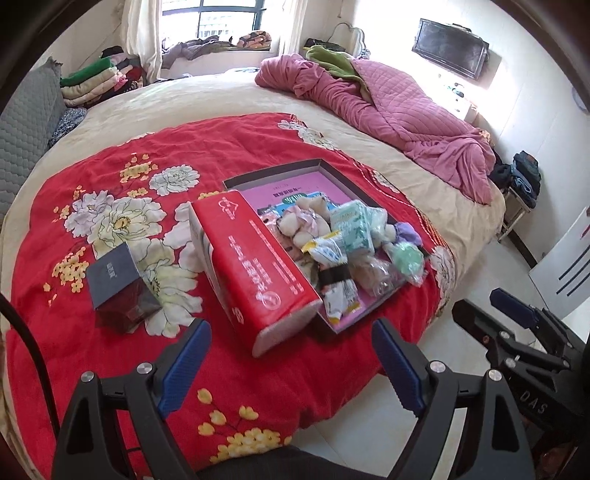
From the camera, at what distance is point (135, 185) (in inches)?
14.92

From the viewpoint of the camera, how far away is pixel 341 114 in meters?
0.767

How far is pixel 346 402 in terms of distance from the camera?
0.845ft

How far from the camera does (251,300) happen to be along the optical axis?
7.49 inches

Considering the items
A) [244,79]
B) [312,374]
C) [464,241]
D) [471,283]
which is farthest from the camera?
[244,79]

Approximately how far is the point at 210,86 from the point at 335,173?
3.510ft

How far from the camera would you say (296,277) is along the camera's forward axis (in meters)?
0.214

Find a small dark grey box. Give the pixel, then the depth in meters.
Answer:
(114, 273), 0.205 meters

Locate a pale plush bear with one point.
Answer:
[298, 221]

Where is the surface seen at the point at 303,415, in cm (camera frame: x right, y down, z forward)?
(1.2, 18.3, 21.9)

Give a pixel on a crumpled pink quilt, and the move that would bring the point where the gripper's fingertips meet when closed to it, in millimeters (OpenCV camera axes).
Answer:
(405, 110), offset (438, -608, 532)

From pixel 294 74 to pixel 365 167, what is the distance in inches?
28.20

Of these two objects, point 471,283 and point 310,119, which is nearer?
point 310,119

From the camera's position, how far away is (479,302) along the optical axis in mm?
937

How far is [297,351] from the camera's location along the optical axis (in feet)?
0.805

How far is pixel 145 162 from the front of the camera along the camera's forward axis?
16.74 inches

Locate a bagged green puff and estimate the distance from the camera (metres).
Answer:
[405,258], 0.270 metres

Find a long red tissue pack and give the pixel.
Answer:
(250,266)

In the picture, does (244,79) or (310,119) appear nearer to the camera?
(310,119)

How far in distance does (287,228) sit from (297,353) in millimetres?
148

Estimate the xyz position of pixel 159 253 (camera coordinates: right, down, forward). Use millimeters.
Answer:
(-197, -6, 292)

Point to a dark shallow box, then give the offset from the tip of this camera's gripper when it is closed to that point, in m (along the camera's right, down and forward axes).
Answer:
(320,164), offset (0.061, -0.237, 0.328)

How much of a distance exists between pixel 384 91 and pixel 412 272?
0.922 m
